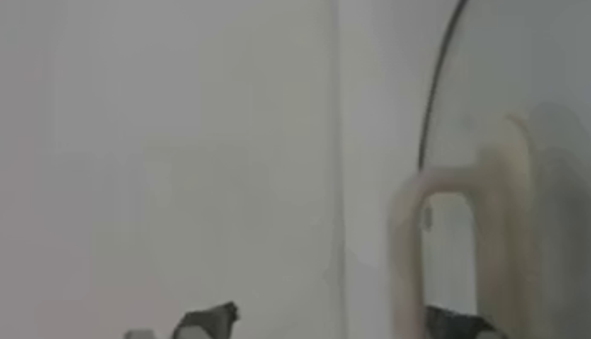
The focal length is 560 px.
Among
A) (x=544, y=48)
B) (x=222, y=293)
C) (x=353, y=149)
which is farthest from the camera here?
(x=222, y=293)

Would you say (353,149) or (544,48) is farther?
(353,149)

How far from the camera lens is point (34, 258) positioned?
51.6 cm

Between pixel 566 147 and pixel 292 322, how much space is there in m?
0.384

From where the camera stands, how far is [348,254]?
0.517 metres

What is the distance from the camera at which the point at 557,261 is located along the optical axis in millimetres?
237

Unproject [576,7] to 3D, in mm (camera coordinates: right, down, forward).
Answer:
(100, -57, 195)

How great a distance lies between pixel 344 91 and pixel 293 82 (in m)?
0.054

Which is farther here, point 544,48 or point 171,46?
point 171,46

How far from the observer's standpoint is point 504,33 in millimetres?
241

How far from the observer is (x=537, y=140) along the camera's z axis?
0.232 meters

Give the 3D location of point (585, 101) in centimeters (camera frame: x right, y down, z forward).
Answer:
(10.2, -2.4, 19.4)

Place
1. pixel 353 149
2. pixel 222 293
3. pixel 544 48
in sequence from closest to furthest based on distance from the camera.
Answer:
pixel 544 48
pixel 353 149
pixel 222 293

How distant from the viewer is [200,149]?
0.523 m

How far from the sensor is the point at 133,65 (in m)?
0.514

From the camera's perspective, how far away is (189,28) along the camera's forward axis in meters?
0.516

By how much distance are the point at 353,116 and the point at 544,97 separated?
270mm

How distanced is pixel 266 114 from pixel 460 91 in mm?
268

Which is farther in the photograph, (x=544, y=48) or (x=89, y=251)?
(x=89, y=251)

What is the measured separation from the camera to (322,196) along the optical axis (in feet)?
1.755

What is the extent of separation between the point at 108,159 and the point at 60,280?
4.72 inches

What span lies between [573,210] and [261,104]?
1.171ft

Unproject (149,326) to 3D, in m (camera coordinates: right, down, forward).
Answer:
(-0.137, 0.147, 0.527)
